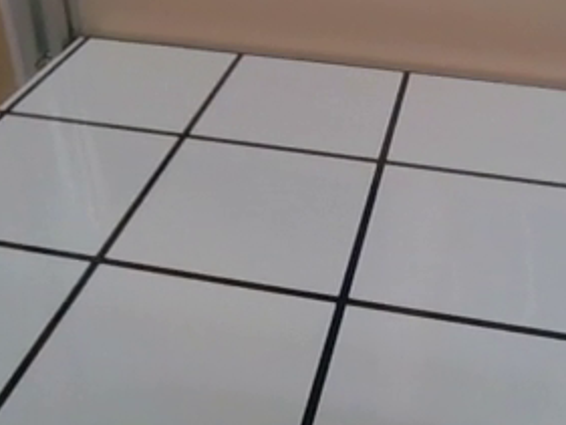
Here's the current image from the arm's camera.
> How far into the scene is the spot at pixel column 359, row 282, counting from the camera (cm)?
roughly 31.1 cm
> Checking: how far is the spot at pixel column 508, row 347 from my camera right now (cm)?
roughly 28.2 cm
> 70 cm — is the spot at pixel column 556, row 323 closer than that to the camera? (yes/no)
yes
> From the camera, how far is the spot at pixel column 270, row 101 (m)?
roughly 0.433 m
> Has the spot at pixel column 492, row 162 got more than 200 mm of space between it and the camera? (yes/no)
yes
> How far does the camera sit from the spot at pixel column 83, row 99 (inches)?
roughly 17.2 in
